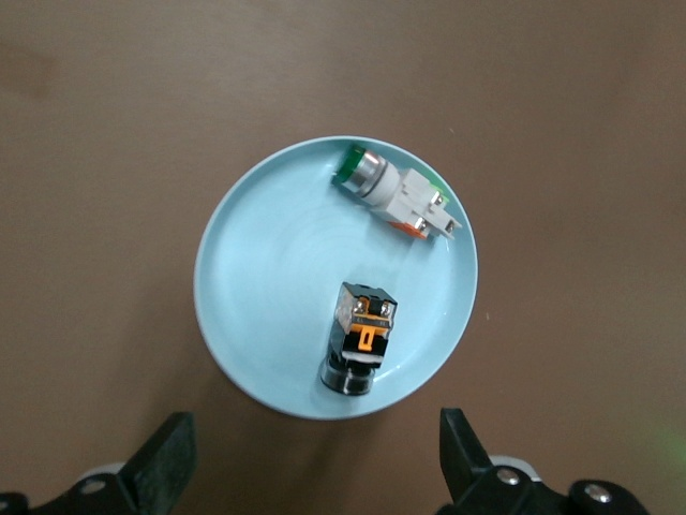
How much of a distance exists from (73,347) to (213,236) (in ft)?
0.353

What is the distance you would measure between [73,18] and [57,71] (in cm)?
2.9

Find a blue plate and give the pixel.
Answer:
(268, 279)

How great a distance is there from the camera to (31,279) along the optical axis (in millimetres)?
236

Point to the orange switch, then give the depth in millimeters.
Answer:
[362,338], 252 millimeters

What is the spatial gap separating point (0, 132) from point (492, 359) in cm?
34.8

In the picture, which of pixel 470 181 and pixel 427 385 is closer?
pixel 470 181

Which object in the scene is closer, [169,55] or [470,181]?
[169,55]

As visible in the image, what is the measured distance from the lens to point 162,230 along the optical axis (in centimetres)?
24.8

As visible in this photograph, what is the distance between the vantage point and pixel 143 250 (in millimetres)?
248

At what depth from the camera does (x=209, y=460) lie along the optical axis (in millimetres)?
282

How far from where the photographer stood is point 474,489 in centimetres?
10.0

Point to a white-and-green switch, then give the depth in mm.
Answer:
(394, 193), 244 mm

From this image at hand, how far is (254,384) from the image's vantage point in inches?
10.62

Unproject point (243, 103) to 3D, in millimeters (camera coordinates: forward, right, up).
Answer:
(247, -61, 95)

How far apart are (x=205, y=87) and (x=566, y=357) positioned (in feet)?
1.100

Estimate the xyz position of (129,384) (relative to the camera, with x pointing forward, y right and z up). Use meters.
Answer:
(0.260, -0.137, -0.077)

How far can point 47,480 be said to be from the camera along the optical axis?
0.846 ft

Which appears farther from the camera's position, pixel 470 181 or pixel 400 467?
pixel 400 467

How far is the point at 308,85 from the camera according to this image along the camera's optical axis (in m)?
0.254
